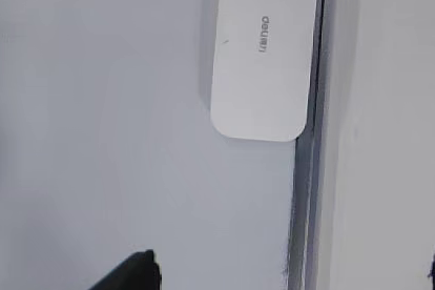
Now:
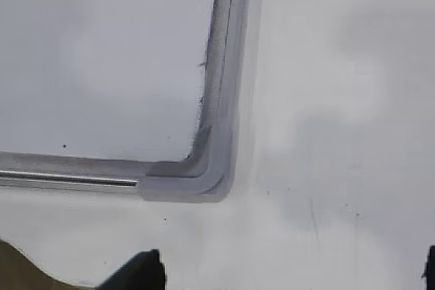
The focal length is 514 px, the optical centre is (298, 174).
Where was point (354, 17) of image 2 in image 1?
[426, 204]
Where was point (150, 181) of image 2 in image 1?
out of view
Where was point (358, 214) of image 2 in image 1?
out of view
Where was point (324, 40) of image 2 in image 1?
[395, 230]
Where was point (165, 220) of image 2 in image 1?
out of view
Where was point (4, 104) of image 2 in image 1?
out of view
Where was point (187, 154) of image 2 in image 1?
out of view
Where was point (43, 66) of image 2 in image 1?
hidden
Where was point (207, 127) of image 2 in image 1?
out of view
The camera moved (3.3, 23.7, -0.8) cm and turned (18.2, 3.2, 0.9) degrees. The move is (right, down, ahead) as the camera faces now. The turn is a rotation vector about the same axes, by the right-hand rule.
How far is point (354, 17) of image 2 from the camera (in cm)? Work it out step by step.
In image 1: (426, 204)
Lens distortion: small
Corrected for the turn = (426, 204) rotated by (-18.2, -3.2, -0.9) degrees = (406, 373)
Disparity in y = 373 - 17 = 356 px
Pixels from centre = 373 - 174 = 199 px
Depth = (focal length * move down - pixels from centre * move ahead) / disparity = (514 * 23.7 - 199 * (-0.8)) / 356 = (12181.8 - (-159.2)) / 356 = 12341 / 356 = 34.7 cm
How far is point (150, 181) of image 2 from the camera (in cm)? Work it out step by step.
In image 1: out of view, so can't triangulate
Depth ~ 28.3 cm
